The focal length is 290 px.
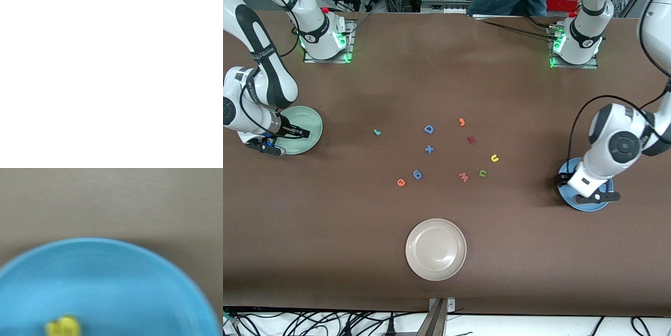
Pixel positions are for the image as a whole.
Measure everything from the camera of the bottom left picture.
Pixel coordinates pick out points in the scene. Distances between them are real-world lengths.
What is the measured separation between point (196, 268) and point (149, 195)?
2.68 inches

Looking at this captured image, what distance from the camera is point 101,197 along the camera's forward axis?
0.228m

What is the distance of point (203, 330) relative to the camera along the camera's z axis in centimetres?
22.0

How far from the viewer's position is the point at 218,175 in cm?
22.9

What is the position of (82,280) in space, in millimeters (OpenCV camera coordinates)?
(-22, 22, 226)

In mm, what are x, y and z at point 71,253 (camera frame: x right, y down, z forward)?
(-30, 1, 216)

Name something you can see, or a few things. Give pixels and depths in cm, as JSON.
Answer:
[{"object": "blue plate", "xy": [174, 296], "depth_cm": 22.2}]

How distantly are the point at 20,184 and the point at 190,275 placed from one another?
15.1 cm

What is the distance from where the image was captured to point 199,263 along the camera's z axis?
23.7cm

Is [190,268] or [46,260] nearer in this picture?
[46,260]

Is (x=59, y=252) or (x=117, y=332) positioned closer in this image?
(x=59, y=252)

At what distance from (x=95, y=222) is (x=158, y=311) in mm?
84

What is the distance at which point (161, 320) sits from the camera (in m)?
0.231

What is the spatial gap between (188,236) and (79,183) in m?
0.094

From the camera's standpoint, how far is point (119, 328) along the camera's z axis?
0.766ft

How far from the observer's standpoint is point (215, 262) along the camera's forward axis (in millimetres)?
237

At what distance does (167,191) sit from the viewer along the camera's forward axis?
0.753ft

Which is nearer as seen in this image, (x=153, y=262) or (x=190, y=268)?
(x=153, y=262)
